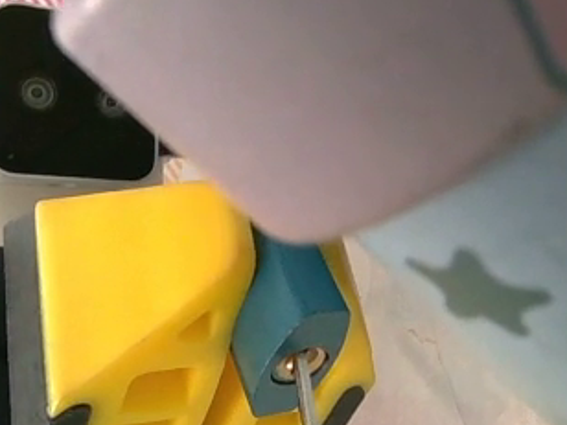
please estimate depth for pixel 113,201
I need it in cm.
10.8
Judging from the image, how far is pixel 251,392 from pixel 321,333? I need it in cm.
1.5
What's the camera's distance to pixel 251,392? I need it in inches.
4.1
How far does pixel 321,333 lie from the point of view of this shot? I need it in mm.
97
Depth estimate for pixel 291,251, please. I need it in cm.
9.9
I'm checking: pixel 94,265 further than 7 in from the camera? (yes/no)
No
